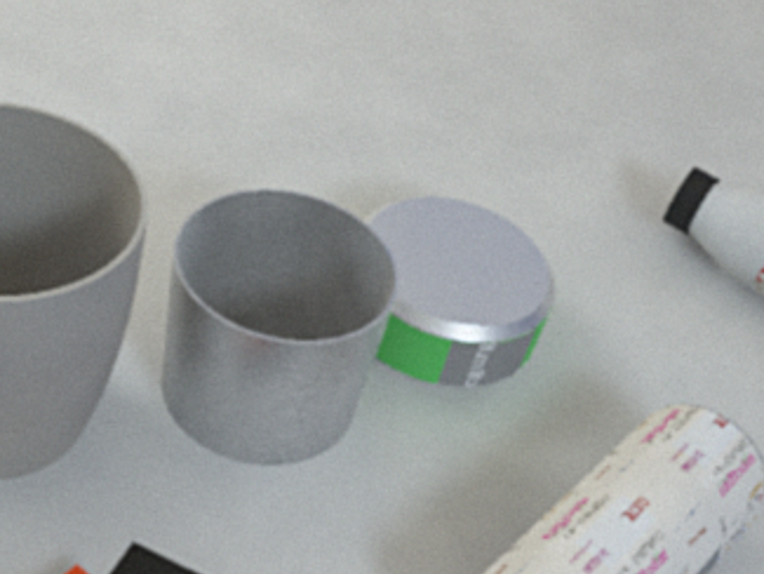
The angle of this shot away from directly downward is 49°.
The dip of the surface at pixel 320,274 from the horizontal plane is 88°.
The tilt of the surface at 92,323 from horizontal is 87°.
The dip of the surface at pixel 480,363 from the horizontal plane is 90°.
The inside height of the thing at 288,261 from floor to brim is 6.3 centimetres.
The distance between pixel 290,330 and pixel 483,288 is 7.9 centimetres.
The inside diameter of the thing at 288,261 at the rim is 7.6 centimetres.
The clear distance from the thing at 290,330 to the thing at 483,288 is 0.9 centimetres.
